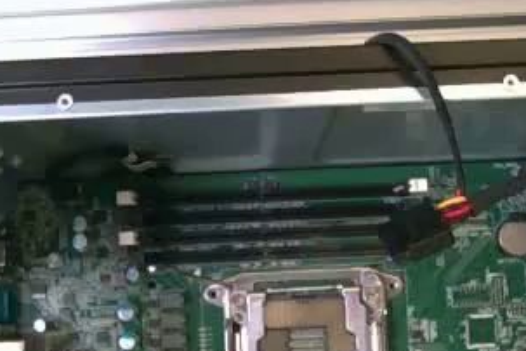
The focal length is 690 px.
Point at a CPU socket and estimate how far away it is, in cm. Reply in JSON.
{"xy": [308, 327], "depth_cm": 36.1}
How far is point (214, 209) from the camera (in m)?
0.363
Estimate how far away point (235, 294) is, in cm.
36.1
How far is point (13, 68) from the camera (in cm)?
21.3
